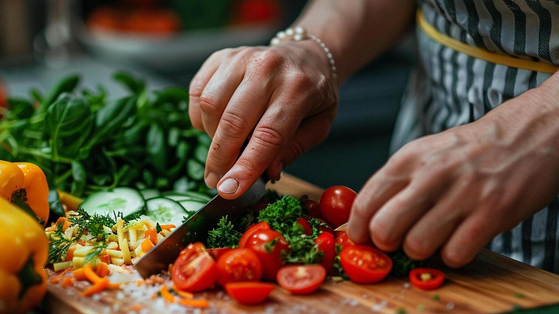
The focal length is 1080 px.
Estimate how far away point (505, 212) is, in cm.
73.4
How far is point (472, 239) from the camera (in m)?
0.741
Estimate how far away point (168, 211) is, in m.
0.899
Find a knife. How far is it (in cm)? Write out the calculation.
Position in the image: (196, 228)
Edge pixels: (137, 270), (264, 181)
Size in the image = sqrt((264 - 137)^2 + (270 - 181)^2) = 155 px
Actual size ≈ 11.7 cm
Depth = focal length * actual size / size in the image = 1080 * 11.7 / 155 = 81.5 cm
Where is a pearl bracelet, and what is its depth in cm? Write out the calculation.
Position in the image: (301, 37)
Edge pixels: (280, 30), (336, 65)
Size in the image = sqrt((336 - 280)^2 + (65 - 30)^2) = 66 px
Actual size ≈ 5.9 cm
Depth = focal length * actual size / size in the image = 1080 * 5.9 / 66 = 96.5 cm
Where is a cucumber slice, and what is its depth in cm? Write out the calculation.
Position in the image: (114, 202)
Edge pixels: (80, 205), (143, 199)
Size in the image = sqrt((143 - 80)^2 + (205 - 199)^2) = 63 px
Actual size ≈ 5.4 cm
Depth = focal length * actual size / size in the image = 1080 * 5.4 / 63 = 92.6 cm
